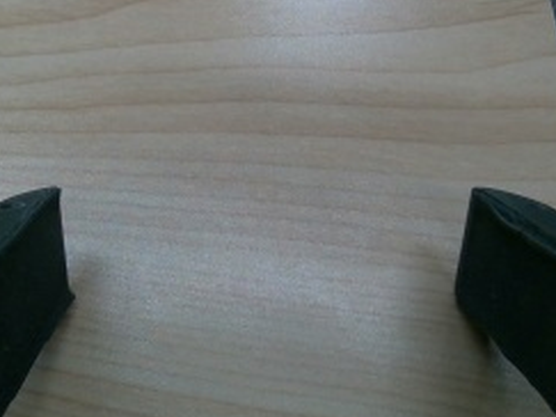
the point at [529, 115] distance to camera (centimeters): 13.2
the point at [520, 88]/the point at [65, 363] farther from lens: point at [520, 88]
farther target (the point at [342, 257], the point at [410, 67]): point at [410, 67]
